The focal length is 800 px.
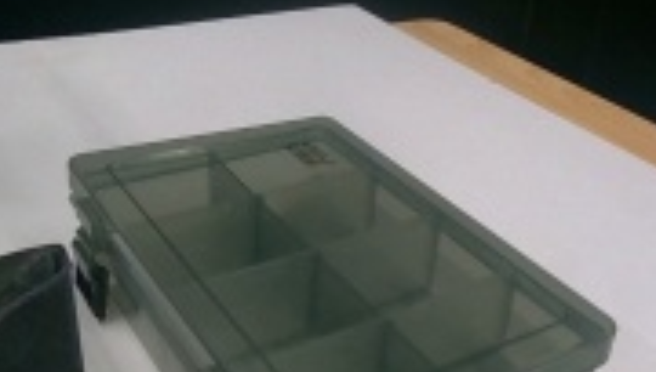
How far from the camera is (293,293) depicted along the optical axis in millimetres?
310

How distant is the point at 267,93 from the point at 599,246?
0.26m

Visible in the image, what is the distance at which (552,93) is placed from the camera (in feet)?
2.10

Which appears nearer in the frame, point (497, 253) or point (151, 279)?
point (151, 279)

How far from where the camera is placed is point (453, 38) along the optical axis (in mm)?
741

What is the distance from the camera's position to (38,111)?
503 millimetres

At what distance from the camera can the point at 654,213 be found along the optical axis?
1.426ft

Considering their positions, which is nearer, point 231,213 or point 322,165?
point 231,213

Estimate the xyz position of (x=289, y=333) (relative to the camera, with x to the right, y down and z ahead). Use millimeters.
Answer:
(-14, 58, 310)

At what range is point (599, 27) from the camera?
174.9 cm

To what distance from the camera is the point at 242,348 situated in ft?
0.81

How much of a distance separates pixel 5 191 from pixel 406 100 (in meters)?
0.27

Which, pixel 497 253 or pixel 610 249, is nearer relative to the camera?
pixel 497 253

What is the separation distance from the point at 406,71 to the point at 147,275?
36.5cm

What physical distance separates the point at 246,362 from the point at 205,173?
14.5 cm

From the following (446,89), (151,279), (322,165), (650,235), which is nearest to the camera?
(151,279)

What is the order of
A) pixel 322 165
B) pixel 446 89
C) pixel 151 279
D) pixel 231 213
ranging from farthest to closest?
pixel 446 89
pixel 322 165
pixel 231 213
pixel 151 279

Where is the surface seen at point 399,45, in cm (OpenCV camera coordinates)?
(6.0, -11.5, 65.7)

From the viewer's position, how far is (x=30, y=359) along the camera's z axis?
0.08 metres

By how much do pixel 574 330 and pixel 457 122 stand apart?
0.28 m

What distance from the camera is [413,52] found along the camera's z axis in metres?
0.64

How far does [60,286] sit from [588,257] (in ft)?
1.15

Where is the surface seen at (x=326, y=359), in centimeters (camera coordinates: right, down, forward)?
(0.0, 5.6, 25.6)
